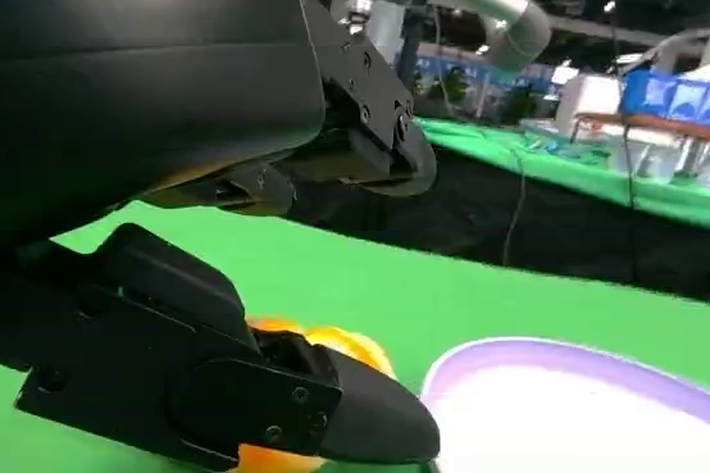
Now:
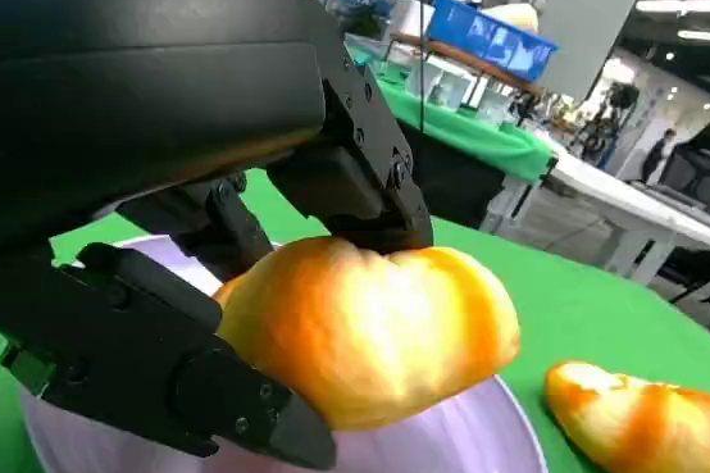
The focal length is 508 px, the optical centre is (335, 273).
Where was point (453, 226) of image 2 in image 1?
[704, 307]
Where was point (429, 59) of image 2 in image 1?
[630, 134]
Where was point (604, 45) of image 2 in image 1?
out of view
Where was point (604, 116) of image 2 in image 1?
out of view
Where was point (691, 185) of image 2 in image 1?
out of view
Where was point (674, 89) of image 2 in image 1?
out of view
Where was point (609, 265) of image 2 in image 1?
out of view
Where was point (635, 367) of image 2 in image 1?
out of view
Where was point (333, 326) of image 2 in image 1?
out of view
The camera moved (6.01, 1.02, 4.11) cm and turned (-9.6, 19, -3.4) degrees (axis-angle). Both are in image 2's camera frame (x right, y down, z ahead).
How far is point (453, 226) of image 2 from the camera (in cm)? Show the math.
Same point in image 1: (704, 307)
Lens distortion: too large to triangulate
Estimated depth ≈ 56.1 cm
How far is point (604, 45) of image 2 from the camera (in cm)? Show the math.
Same point in image 1: out of view, so can't triangulate
Estimated depth ≈ 111.0 cm
